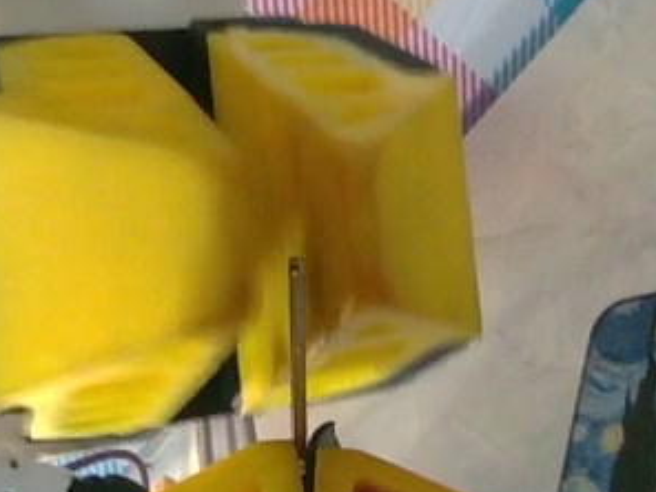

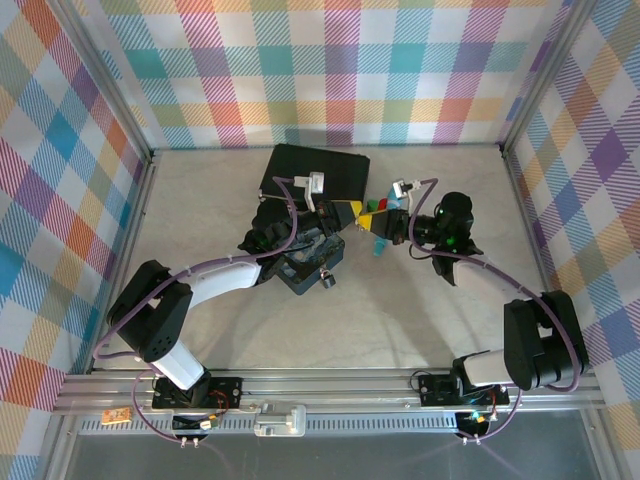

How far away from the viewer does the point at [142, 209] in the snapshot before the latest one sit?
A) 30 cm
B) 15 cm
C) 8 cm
C
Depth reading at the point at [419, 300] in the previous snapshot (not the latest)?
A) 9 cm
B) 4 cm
A
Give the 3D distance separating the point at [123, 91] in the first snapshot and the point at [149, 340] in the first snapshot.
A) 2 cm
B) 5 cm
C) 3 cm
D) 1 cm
C
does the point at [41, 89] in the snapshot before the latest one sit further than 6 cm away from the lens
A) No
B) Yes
B
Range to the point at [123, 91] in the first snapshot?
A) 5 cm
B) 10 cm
B
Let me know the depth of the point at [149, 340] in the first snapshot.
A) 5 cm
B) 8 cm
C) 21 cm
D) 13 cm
B
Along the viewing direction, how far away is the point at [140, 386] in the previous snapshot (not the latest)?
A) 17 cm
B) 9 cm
B
